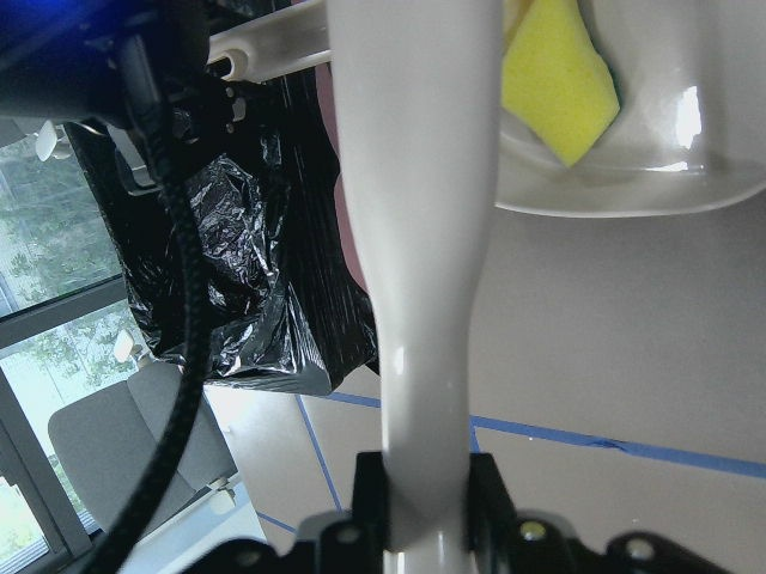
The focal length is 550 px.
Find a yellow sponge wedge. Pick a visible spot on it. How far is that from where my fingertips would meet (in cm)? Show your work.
Where the fingertips would meet: at (427, 491), depth ~ 16.0 cm
Yellow sponge wedge: at (557, 80), depth ~ 26.7 cm
Ahead = object depth - fingertip depth = 26.7 - 16.0 = 10.7 cm
Right of the fingertips ~ 7.0 cm
Down from the fingertips ~ -15.8 cm
Straight-line distance = sqrt(ahead**2 + right**2 + down**2) = sqrt(10.7**2 + 7.0**2 + (-15.8)**2) = 20.3 cm
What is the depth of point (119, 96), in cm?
18.9
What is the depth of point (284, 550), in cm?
78.3
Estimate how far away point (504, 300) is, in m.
0.36
